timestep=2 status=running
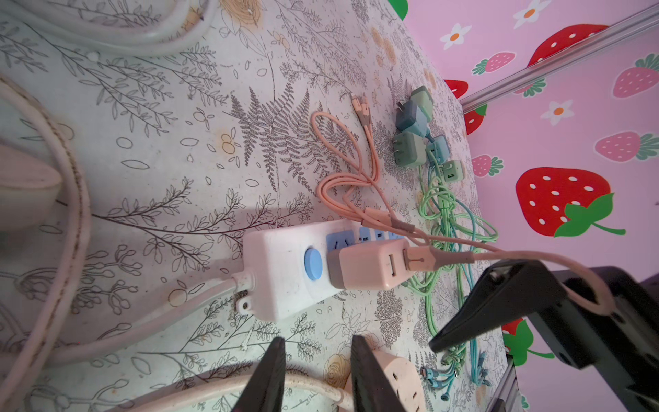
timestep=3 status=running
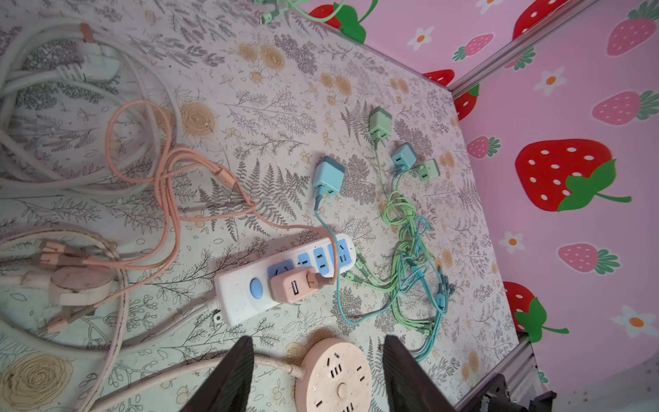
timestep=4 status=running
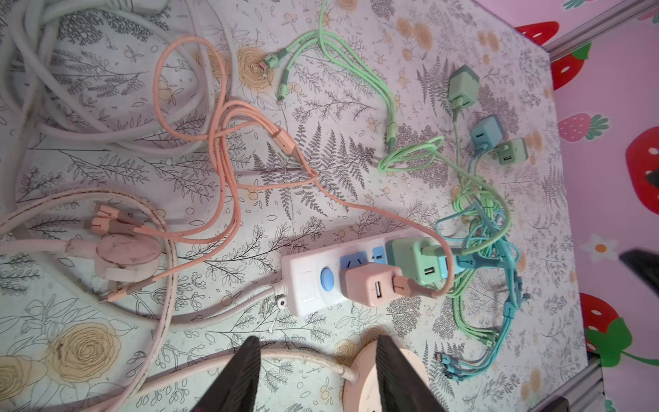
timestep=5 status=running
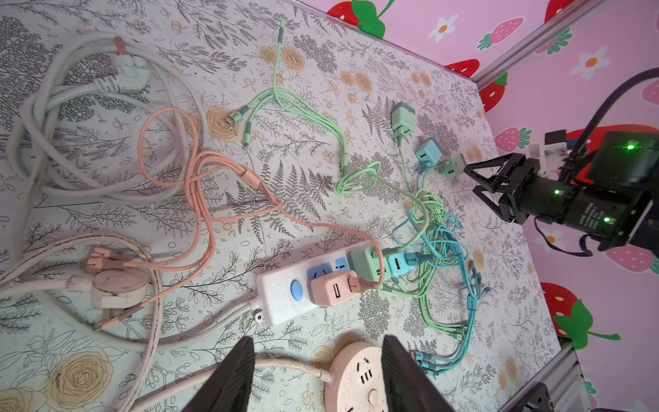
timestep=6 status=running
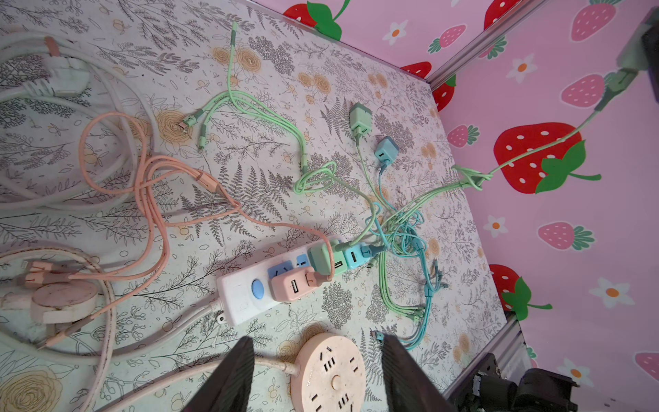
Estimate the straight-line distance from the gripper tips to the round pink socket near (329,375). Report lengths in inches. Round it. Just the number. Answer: 9
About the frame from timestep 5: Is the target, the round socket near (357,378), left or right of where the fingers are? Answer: right
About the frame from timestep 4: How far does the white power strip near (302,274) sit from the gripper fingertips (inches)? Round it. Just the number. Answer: 5
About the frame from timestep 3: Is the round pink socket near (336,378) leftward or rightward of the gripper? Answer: right
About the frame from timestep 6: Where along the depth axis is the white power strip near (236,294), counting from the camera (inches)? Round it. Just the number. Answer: 10
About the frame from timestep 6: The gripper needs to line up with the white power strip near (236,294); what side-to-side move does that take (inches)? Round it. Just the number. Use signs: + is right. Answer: -3
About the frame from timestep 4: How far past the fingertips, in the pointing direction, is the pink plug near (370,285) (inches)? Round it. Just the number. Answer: 3
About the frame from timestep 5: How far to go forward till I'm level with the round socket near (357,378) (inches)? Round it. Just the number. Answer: 4
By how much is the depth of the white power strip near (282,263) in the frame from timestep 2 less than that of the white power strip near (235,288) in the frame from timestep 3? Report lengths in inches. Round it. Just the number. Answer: 4
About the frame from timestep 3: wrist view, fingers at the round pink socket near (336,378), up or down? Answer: down
